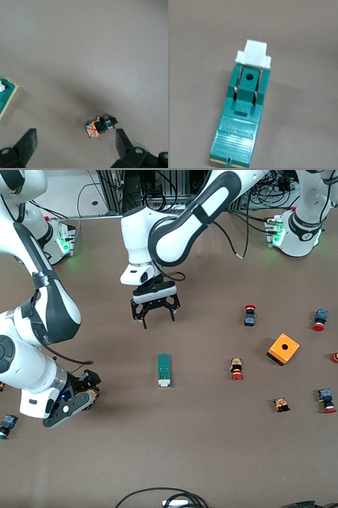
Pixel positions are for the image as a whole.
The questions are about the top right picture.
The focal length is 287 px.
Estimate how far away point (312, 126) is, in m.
0.342
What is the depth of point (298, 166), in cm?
32.0
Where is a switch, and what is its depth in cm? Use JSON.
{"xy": [242, 104], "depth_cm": 31.6}
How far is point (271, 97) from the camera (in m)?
0.357
